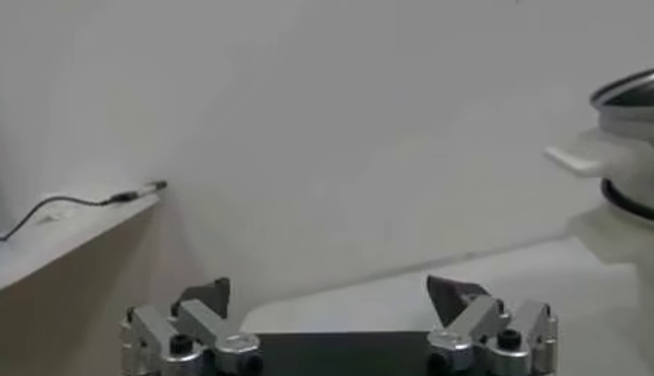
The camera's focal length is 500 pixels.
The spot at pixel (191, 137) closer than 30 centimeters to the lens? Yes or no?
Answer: No
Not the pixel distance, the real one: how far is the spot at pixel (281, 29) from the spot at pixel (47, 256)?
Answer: 40.1 centimeters
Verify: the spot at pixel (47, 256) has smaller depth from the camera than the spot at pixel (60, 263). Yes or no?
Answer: Yes
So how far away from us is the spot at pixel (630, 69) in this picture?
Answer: 63.2 centimeters
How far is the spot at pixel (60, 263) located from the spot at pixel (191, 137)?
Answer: 30.2 centimeters
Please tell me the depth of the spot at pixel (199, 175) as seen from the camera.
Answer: 71.9 centimeters
